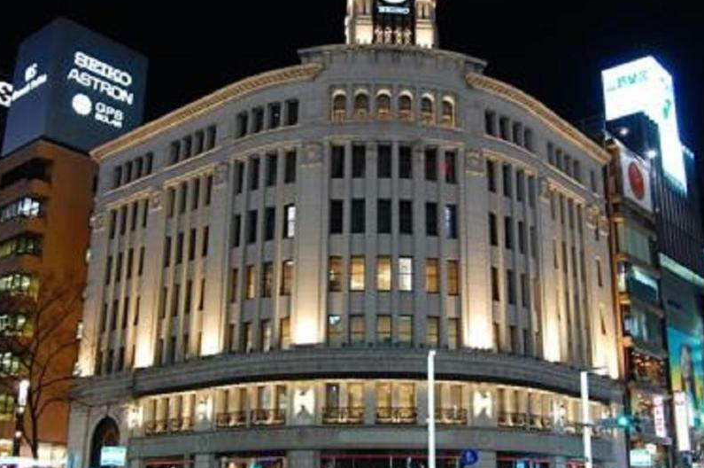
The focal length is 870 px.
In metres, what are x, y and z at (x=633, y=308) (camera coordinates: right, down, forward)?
(22.15, 5.81, 66.96)

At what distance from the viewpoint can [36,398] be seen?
5125 cm

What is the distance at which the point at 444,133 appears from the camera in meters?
54.1

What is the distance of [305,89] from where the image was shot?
5550 cm

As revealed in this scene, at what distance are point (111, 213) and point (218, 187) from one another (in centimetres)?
1298

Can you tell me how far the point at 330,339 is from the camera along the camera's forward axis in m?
49.4

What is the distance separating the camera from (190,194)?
59014 millimetres

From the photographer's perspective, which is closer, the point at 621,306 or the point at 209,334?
the point at 209,334

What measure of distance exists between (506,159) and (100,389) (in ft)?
102

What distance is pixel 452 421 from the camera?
47.8 m

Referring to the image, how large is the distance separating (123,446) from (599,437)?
1208 inches

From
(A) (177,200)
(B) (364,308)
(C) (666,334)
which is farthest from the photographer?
(C) (666,334)

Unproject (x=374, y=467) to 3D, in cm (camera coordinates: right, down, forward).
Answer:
(123, 1275, 4722)

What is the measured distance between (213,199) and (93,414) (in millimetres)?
16947

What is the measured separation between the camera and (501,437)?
159 ft

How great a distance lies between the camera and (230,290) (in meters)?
53.5

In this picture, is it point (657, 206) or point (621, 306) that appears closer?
point (621, 306)

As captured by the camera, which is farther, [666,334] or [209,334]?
[666,334]

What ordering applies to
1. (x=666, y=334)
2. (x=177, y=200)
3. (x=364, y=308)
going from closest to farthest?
(x=364, y=308)
(x=177, y=200)
(x=666, y=334)

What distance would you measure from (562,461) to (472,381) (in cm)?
899

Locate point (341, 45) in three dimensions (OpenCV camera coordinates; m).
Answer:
(-0.65, -12.04, 55.51)

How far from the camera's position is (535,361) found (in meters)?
51.9

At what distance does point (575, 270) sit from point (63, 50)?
162 ft
